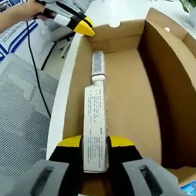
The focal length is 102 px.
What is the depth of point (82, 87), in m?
0.165
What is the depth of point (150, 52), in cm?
19.2
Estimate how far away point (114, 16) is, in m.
0.424
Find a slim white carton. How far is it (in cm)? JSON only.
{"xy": [96, 122], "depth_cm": 11.7}
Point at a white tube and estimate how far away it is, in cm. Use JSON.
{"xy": [98, 64], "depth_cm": 21.5}
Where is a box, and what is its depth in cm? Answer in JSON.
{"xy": [172, 74], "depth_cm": 12.2}
